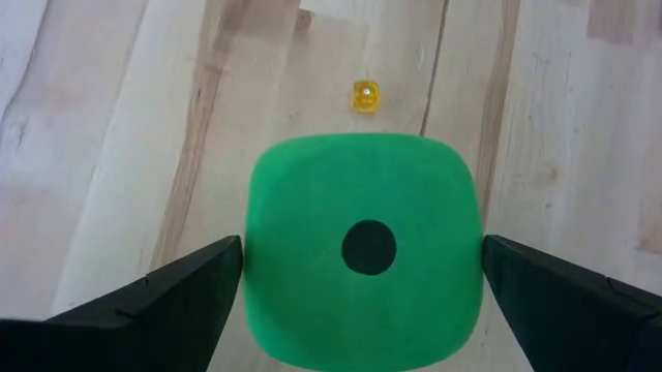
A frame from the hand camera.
my fingertips and the bright green die at pixel (362, 248): how far apart? Measure in centimeters.
0.6
